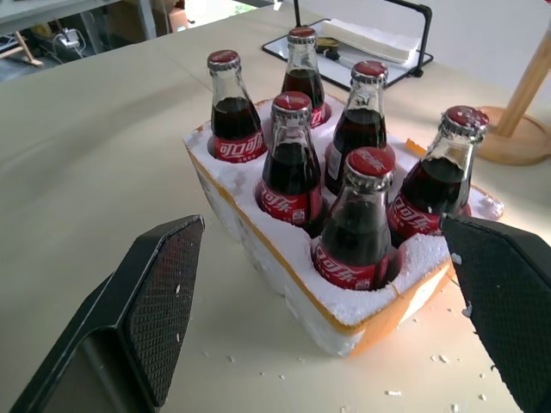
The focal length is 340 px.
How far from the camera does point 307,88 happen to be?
32.8 cm

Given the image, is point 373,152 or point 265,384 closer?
point 373,152

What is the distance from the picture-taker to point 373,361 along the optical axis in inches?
10.61

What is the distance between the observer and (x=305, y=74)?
322 millimetres

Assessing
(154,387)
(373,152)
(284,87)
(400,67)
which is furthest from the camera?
(400,67)

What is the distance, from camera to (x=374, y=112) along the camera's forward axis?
26.7 cm

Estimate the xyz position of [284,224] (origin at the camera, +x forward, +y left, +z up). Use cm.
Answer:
(25.6, -0.9, -1.4)

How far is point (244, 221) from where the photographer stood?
277 millimetres

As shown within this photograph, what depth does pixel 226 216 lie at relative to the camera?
0.330 meters

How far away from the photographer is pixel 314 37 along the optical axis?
0.303 meters

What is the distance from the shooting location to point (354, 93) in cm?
26.5

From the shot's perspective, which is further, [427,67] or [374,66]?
[427,67]

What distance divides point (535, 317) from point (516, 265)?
0.010m

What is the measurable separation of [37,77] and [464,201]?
0.760 m

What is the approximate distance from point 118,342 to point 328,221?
0.170m

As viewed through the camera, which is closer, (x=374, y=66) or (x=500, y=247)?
(x=500, y=247)

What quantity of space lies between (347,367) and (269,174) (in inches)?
6.47

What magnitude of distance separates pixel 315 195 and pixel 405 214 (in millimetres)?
67

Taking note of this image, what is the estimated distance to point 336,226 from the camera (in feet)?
0.672

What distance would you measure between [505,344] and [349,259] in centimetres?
13.4

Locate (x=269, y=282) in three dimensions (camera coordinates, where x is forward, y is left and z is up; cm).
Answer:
(31.1, 0.2, -7.0)

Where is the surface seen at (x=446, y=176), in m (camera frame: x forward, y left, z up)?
(0.224, -0.115, 0.019)

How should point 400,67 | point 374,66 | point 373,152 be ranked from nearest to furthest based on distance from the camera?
1. point 373,152
2. point 374,66
3. point 400,67
